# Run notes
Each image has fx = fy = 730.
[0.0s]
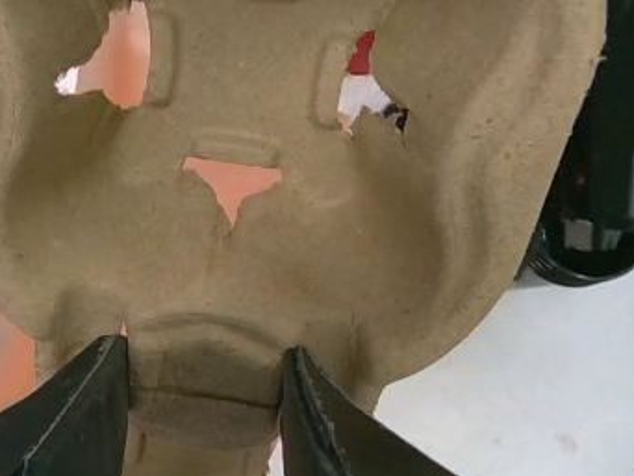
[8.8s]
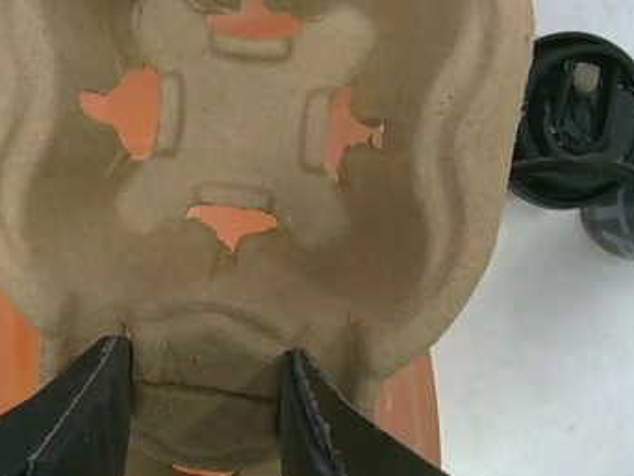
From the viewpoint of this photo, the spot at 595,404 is 49 cm away.
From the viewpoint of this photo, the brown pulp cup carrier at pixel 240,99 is 16 cm away.
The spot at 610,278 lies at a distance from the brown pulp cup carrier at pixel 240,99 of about 40 cm.
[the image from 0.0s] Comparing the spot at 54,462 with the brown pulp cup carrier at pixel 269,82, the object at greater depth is the brown pulp cup carrier at pixel 269,82.
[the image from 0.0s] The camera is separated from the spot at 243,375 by 15 cm.
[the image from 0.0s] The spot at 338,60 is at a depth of 15 cm.
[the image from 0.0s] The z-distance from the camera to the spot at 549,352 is 58 cm.
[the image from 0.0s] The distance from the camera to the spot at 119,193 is 15 cm.
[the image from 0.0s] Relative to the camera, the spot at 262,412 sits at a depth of 15 cm.
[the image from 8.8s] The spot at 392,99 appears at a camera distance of 15 cm.
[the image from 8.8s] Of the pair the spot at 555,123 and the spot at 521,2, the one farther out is the spot at 555,123.
